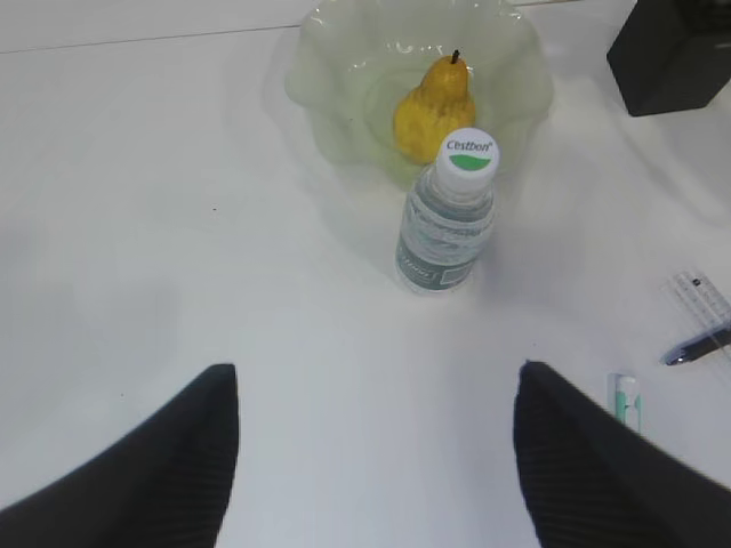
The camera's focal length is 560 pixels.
Prompt: Tell me how much farther the gripper must advance to line up with the bottle.
(1) 21.2 cm
(2) 4.8 cm
(3) 10.1 cm
(4) 2.3 cm
Response: 1

Prompt: The yellow pear: how do the jaws need to move on all three axes to get there?
(1) right: 5.1 cm, then up: 2.3 cm, then forward: 35.5 cm
(2) left: 5.1 cm, then up: 2.3 cm, then forward: 35.5 cm
(3) right: 5.1 cm, then down: 2.3 cm, then forward: 35.5 cm
(4) left: 5.1 cm, then down: 2.3 cm, then forward: 35.5 cm
Response: 1

Prompt: How much do the fingers need to go left or right to get in line with the bottle?
(1) right: 4.5 cm
(2) left: 4.5 cm
Response: 1

